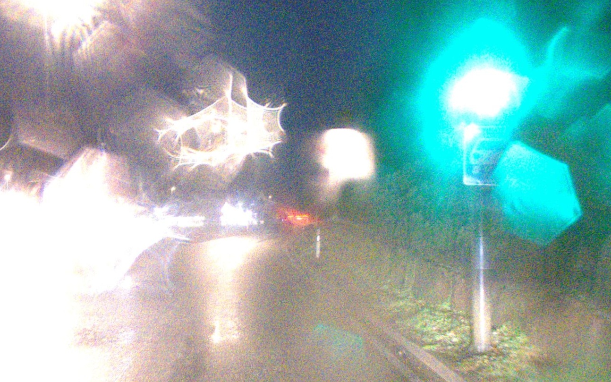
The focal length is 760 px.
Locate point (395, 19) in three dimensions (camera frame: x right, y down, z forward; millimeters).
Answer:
(944, -1721, 8141)

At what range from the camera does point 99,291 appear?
16.2 metres

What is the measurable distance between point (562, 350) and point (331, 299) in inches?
316

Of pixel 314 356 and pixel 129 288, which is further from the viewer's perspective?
pixel 129 288

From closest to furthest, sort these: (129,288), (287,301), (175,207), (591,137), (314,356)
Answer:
(591,137) < (314,356) < (287,301) < (129,288) < (175,207)

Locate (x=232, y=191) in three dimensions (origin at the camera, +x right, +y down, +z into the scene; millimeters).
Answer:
(-6595, -7, 68694)

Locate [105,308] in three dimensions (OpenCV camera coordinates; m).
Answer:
(-3.46, 1.93, 12.96)

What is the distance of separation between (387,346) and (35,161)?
6987 cm

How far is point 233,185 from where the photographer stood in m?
68.7

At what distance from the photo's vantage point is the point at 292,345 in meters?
9.34

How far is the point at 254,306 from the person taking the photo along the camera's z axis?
1331cm

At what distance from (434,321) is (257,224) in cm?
5906

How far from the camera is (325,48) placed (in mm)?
22574

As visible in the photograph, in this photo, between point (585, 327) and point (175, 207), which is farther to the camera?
point (175, 207)

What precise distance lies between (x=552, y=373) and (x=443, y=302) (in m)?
4.70

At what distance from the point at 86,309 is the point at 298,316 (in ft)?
11.9

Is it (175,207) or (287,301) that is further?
(175,207)

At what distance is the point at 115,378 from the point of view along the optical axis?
7367 mm

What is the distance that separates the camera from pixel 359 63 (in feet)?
74.7

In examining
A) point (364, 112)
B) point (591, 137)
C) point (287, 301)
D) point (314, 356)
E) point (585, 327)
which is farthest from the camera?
point (364, 112)

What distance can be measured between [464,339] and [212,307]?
5.87 m

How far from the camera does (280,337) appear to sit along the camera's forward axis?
1000 centimetres

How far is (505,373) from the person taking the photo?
7408 millimetres
